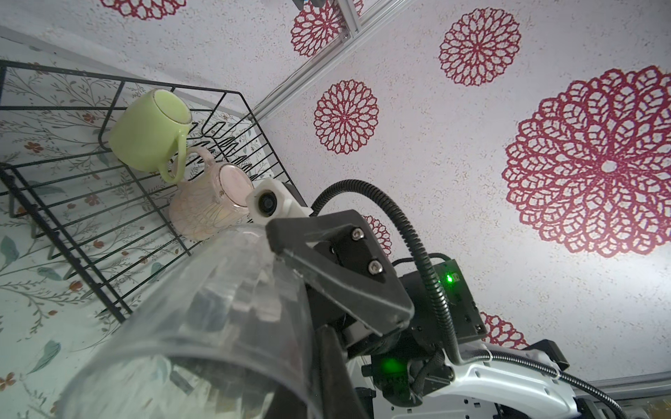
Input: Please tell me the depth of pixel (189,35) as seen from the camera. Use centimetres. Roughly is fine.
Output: About 49 cm from the camera.
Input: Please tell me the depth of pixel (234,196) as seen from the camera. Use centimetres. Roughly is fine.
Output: About 35 cm from the camera.
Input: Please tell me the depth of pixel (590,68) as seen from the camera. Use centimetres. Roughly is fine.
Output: About 51 cm from the camera.
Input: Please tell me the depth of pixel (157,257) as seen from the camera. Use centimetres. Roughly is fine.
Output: About 37 cm from the camera.
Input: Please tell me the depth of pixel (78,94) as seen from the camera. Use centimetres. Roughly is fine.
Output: About 37 cm from the camera.
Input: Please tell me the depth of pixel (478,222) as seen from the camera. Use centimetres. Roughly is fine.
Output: About 62 cm from the camera.
